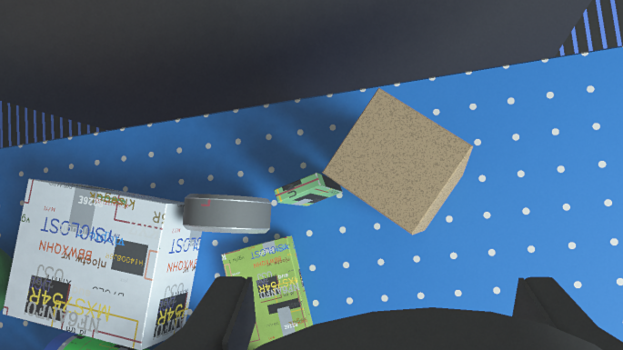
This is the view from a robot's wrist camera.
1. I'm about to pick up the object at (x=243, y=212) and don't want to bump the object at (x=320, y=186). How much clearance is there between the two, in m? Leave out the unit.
0.024
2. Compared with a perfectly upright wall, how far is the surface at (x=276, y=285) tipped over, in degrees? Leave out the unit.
90
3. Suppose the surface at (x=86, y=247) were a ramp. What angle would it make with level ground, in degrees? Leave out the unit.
0
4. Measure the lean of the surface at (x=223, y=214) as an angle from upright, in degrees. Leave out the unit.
68
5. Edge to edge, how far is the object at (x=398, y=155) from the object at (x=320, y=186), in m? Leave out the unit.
0.026
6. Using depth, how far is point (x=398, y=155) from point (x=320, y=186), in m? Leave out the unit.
0.124
